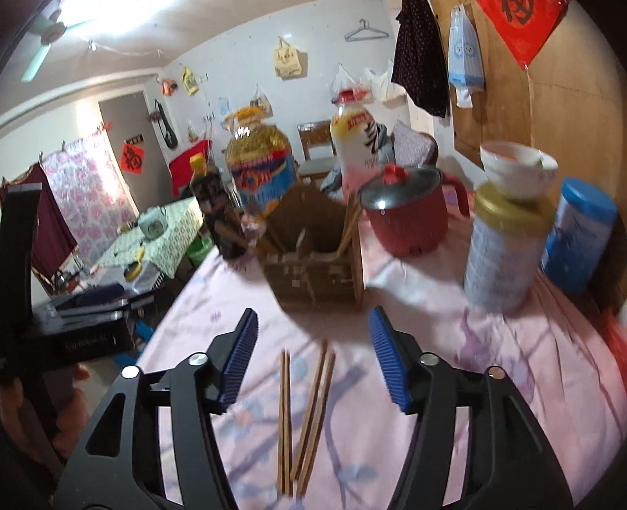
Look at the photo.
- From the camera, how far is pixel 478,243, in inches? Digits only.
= 11.1
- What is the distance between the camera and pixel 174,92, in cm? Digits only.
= 210.7
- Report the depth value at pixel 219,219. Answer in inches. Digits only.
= 20.8
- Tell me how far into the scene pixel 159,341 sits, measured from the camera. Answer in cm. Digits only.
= 38.5
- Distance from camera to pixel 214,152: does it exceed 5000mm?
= no
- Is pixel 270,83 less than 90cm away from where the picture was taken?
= no
